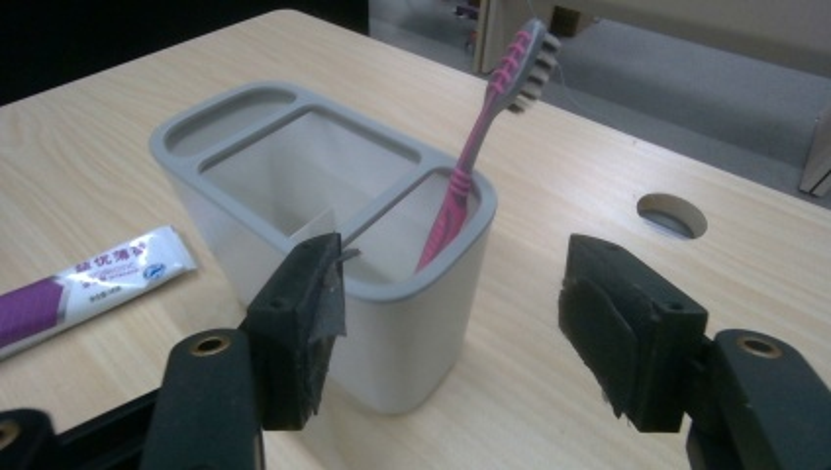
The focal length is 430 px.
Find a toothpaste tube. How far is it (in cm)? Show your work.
Location: (91, 288)
Edge pixels: (77, 265), (98, 312)
Apparent span = sqrt((98 - 77)**2 + (312 - 265)**2) = 51 px
Real span ~ 3.1 cm
Depth = focal length * real span / apparent span = 430 * 3.1 / 51 = 26.1 cm
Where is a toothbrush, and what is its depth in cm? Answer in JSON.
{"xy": [520, 75], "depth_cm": 14.5}
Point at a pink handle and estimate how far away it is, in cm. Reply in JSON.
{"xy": [447, 222], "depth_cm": 17.1}
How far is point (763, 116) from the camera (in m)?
1.59
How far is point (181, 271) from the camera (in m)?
0.27
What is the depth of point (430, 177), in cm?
18.1
